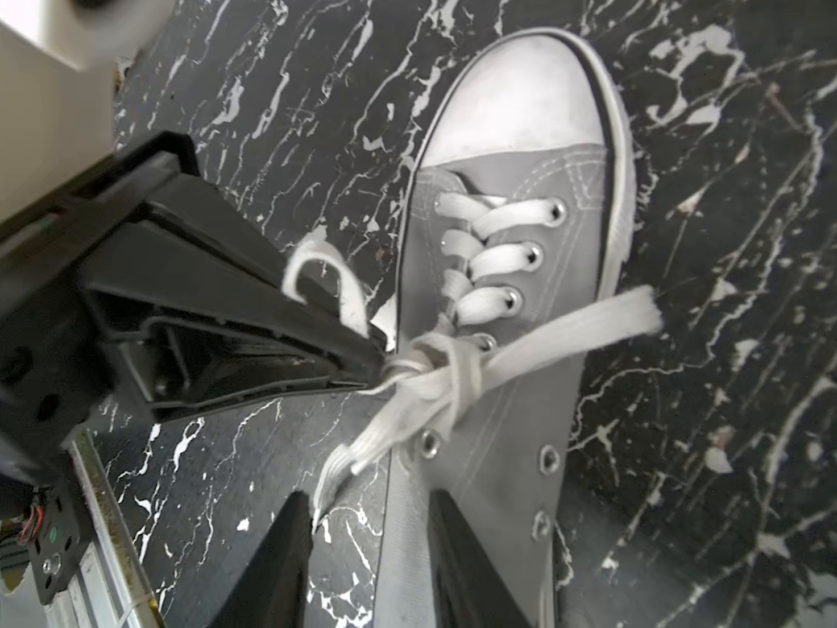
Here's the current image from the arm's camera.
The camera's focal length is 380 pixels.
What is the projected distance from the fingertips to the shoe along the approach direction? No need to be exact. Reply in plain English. 6cm from the fingertips.
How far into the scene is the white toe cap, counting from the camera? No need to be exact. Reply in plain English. Looks like 14cm.
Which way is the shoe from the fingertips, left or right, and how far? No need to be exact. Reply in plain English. Should be 4cm right.
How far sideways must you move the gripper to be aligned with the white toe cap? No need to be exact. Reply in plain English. 5cm right, approximately.
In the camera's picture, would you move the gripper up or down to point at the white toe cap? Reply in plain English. Go up.
